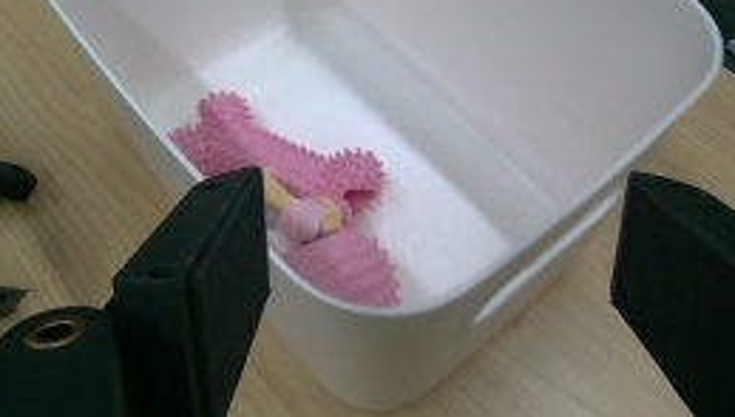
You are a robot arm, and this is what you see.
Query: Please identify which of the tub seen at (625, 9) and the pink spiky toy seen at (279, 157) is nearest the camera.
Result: The tub.
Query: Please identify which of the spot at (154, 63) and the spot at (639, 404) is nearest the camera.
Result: The spot at (639, 404).
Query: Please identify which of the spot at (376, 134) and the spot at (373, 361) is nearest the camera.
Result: The spot at (373, 361).
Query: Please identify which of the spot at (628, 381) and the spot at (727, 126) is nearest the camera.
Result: The spot at (628, 381).
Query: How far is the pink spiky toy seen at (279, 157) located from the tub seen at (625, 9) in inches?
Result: 7.0 inches.
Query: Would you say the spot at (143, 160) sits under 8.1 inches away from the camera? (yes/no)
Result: No.
